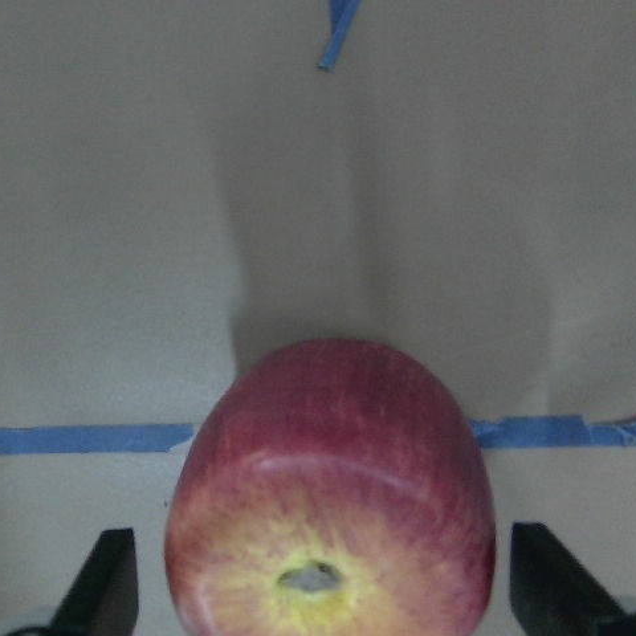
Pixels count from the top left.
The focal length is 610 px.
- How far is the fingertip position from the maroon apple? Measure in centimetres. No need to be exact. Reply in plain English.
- Estimated at 5 cm.
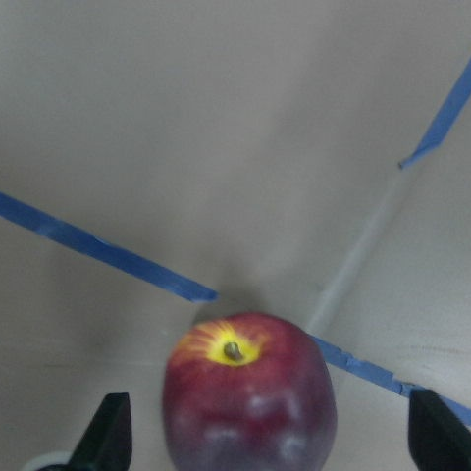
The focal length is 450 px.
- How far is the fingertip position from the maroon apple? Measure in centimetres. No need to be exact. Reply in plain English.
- Estimated at 4 cm.
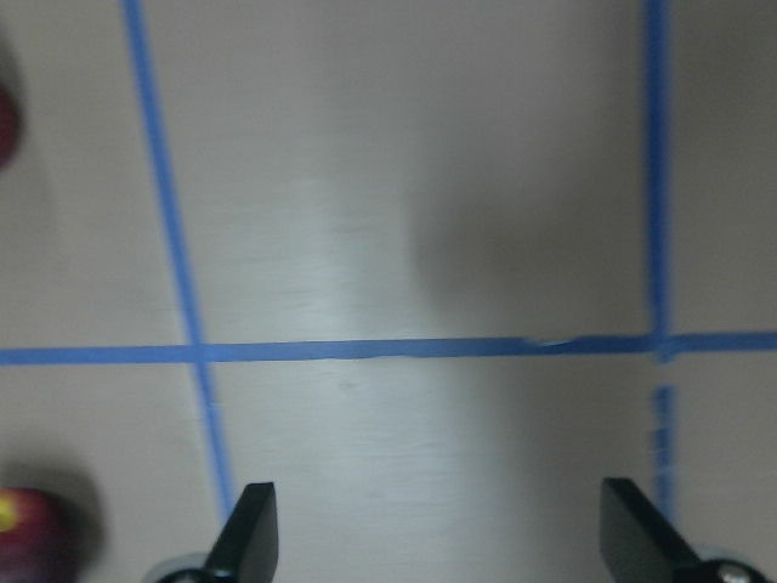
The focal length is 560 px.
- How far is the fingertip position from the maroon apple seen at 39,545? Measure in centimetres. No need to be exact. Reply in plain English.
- Estimated at 29 cm.
